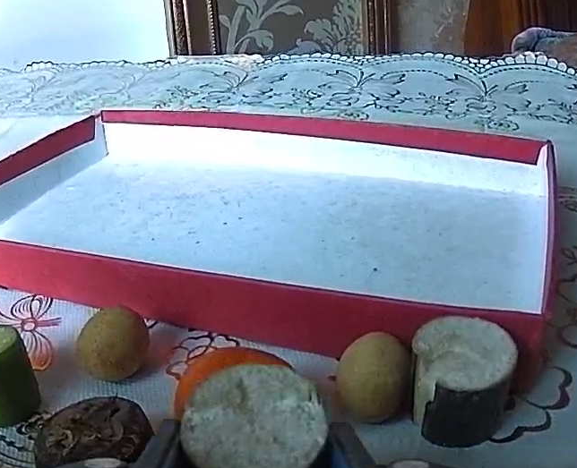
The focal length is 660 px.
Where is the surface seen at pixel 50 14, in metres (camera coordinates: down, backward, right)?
(-0.337, -0.930, -0.355)

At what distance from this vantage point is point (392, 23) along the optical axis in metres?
1.215

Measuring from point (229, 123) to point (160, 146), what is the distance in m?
0.056

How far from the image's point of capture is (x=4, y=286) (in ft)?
1.044

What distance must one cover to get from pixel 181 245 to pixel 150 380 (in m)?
0.108

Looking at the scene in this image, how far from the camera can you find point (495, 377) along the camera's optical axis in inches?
7.82

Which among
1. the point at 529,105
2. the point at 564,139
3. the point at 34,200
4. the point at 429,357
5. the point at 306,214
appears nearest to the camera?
the point at 429,357

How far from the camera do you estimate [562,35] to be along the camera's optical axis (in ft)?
4.017

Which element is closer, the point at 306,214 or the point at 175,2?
the point at 306,214

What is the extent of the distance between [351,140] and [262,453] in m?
0.301

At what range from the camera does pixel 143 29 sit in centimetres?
98.6

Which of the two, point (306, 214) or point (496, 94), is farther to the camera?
point (496, 94)

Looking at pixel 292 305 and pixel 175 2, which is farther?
pixel 175 2

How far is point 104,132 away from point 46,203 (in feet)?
0.279

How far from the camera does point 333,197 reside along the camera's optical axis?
38.5 centimetres

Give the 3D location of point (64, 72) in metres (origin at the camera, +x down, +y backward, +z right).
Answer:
(-0.198, -0.758, -0.266)

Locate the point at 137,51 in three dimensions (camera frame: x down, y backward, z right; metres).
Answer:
(-0.287, -0.998, -0.232)

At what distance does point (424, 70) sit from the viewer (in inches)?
25.52

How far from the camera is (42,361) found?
10.44 inches

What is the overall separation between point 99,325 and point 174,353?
0.034m

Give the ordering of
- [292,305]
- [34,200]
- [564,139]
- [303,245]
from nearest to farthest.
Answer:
[292,305]
[303,245]
[34,200]
[564,139]

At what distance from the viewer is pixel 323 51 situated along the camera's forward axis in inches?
44.18

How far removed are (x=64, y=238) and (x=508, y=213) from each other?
24.9cm
